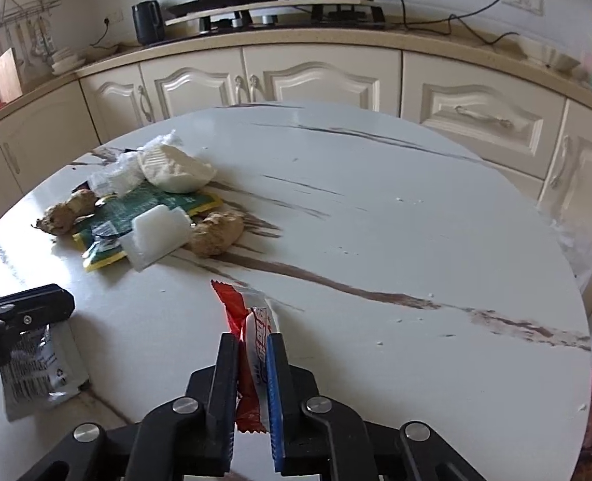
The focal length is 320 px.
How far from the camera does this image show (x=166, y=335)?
0.523ft

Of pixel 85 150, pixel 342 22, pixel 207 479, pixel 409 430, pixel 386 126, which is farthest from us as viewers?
pixel 85 150

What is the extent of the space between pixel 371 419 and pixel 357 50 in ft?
2.484

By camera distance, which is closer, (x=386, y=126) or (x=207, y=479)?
(x=207, y=479)

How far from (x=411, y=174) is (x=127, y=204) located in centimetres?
25.3

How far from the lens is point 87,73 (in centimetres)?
98.6

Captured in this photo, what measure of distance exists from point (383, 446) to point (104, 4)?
7.317ft

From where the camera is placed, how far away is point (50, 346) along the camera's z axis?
5.56 inches

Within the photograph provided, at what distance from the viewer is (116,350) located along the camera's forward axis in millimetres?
150

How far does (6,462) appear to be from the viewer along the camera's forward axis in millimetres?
86

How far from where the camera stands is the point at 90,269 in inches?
7.72

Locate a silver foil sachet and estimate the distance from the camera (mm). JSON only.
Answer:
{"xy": [41, 368], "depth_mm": 130}

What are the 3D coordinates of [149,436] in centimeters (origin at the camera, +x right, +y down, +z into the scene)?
(-3.3, 4.6, 5.8)

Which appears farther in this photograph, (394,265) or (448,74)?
(448,74)

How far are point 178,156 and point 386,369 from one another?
0.217 m

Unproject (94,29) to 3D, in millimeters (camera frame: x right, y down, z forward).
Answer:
(-1182, -1374, 1388)

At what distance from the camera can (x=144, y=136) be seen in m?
0.392

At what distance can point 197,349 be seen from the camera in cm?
15.4
